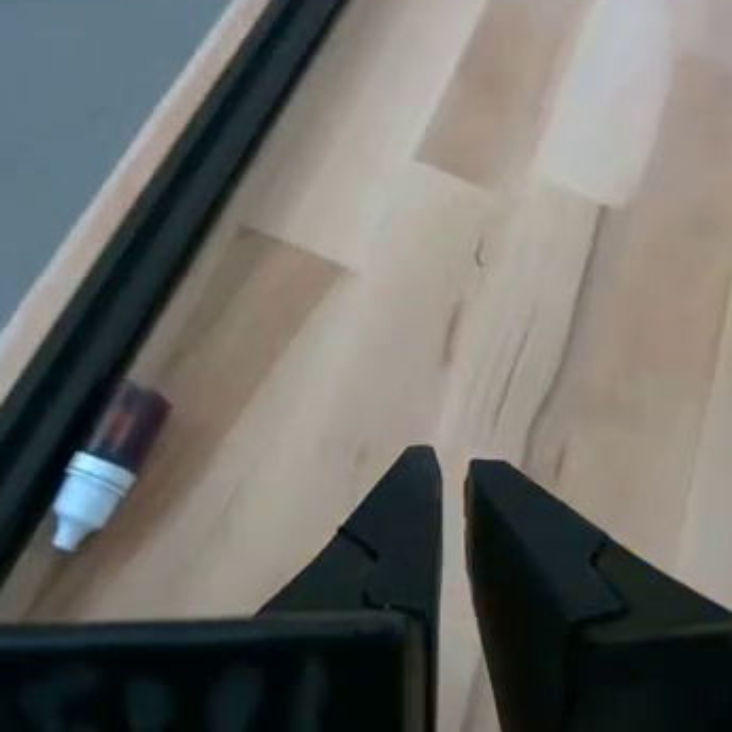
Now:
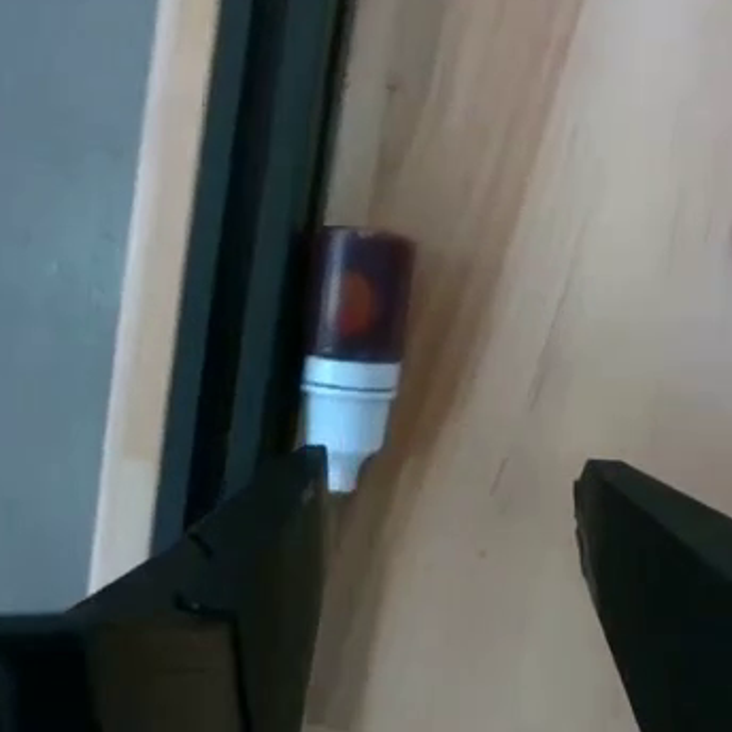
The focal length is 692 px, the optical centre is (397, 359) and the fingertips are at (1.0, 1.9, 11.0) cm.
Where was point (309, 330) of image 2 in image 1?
[84, 440]
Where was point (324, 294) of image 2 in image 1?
[104, 416]
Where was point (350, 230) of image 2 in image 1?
[134, 383]
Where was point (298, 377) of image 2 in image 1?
[66, 465]
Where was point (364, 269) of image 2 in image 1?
[136, 409]
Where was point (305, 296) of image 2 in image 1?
[87, 423]
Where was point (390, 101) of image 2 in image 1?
[188, 325]
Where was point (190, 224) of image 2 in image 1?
[34, 354]
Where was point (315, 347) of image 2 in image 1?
[87, 447]
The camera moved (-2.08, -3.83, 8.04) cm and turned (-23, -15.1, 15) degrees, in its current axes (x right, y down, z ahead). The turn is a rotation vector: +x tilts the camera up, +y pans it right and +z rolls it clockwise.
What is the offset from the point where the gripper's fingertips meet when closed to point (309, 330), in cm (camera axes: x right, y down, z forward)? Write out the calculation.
Same point in image 1: (84, 440)
Lens distortion: small
Without the rotation = (84, 440) rotated by (23, 15.1, -15) degrees = (275, 215)
Parallax in y = 215 - 330 = -115 px
Pixels from centre = 215 - 359 = -144 px
Depth = (focal length * move down - pixels from centre * move ahead) / parallax = (692 * (-3.83) - (-144) * 8.04) / (-115) = (-2650.36 - (-1157.76)) / (-115) = -1492.6 / (-115) = 13.0 cm
Right of the camera = (x - centre x) * depth / focal length = (309 - 397) * 13.0 / 692 = -1.7 cm
Down from the camera = (y - centre y) * depth / focal length = (330 - 359) * 13.0 / 692 = -0.5 cm
From the fingertips = (right, down, depth) - fingertips = (-1.7, -0.5, 13.0) - (1.0, 1.9, 11.0) = (-2.7, -2.4, 2.0) cm
Would the fingertips close on that exact spot? no
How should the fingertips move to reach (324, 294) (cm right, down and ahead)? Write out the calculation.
Same point in image 1: (104, 416)
Lens distortion: small
Without the rotation = (104, 416) rotated by (23, 15.1, -15) degrees = (284, 188)
Parallax in y = 188 - 294 = -106 px
Pixels from centre = 188 - 359 = -171 px
Depth = (focal length * move down - pixels from centre * move ahead) / parallax = (692 * (-3.83) - (-171) * 8.04) / (-106) = (-2650.36 - (-1374.84)) / (-106) = -1275.52 / (-106) = 12.0 cm
Right of the camera = (x - centre x) * depth / focal length = (324 - 397) * 12.0 / 692 = -1.3 cm
Down from the camera = (y - centre y) * depth / focal length = (294 - 359) * 12.0 / 692 = -1.1 cm
From the fingertips = (right, down, depth) - fingertips = (-1.3, -1.1, 12.0) - (1.0, 1.9, 11.0) = (-2.3, -3.0, 1.0) cm
Would the fingertips close on that exact spot? no
